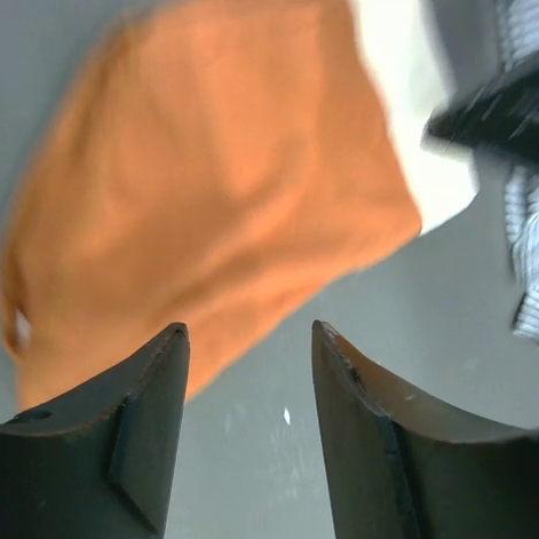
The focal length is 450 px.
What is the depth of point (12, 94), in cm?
16.8
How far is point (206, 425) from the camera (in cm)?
23.0
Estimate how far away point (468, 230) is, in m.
0.272
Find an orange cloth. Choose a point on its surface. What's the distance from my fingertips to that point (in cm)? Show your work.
Where the fingertips would meet: pixel (247, 333), depth ~ 14.9 cm
Orange cloth: pixel (214, 174), depth ~ 20.0 cm
Forward = object depth - fingertip depth = 20.0 - 14.9 = 5.1 cm
Right of the fingertips ~ -1.5 cm
Down from the fingertips ~ -6.4 cm
Straight-line distance = sqrt(forward**2 + right**2 + down**2) = sqrt(5.1**2 + (-1.5)**2 + (-6.4)**2) = 8.3 cm
